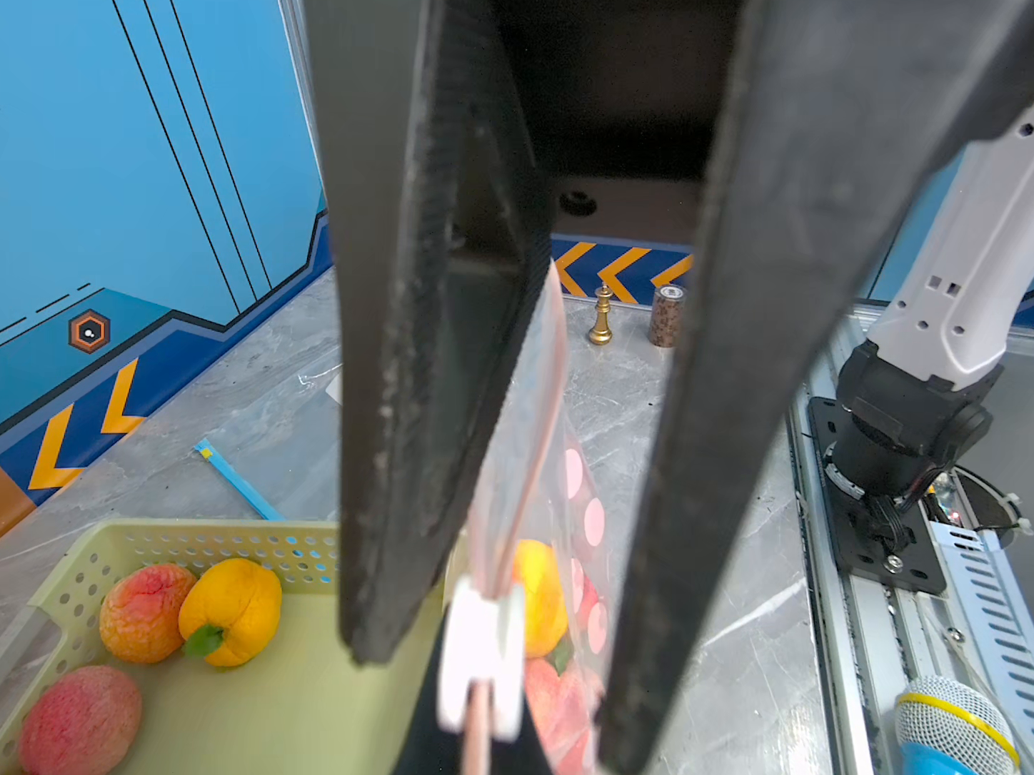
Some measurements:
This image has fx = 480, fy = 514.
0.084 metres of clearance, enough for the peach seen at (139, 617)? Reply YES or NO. YES
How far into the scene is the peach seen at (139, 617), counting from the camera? 343 millimetres
